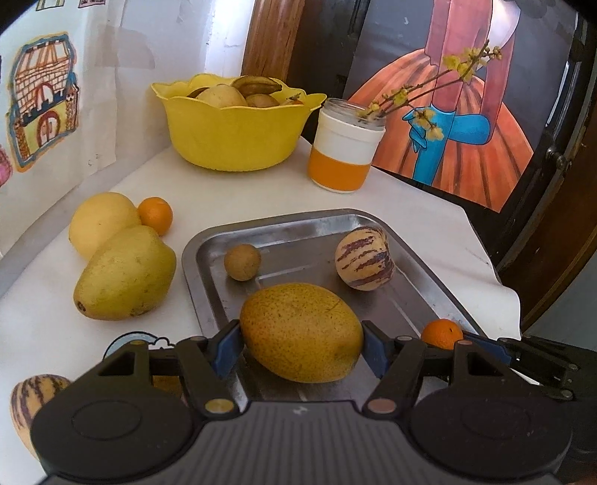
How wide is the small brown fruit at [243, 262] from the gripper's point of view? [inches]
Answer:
1.1
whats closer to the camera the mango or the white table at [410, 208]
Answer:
mango
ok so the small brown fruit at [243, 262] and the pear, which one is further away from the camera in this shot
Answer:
small brown fruit
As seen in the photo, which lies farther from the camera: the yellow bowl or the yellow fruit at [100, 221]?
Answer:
yellow bowl
